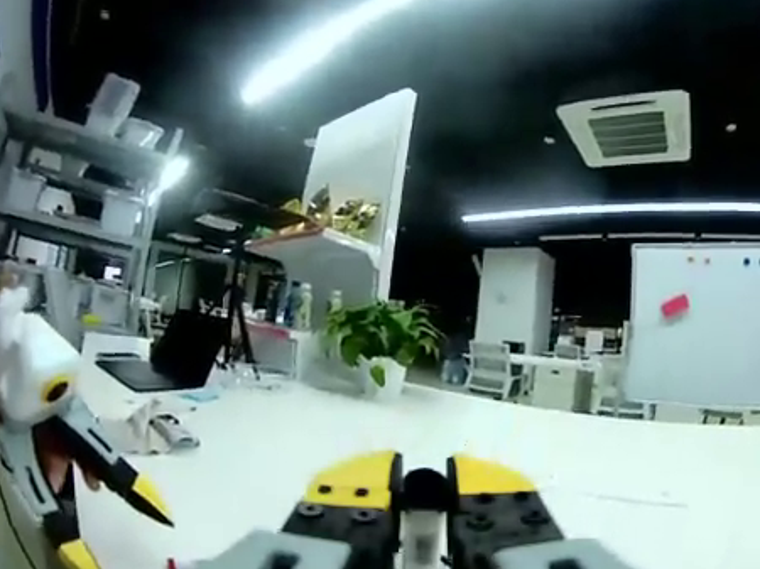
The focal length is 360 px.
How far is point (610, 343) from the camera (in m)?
5.124
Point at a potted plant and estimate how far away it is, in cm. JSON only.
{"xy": [380, 336], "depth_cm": 99.9}
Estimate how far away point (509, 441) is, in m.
0.721
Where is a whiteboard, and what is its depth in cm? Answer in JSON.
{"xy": [688, 350], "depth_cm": 99.9}
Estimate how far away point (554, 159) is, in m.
3.037
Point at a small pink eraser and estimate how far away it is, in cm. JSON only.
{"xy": [676, 306], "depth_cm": 105.5}
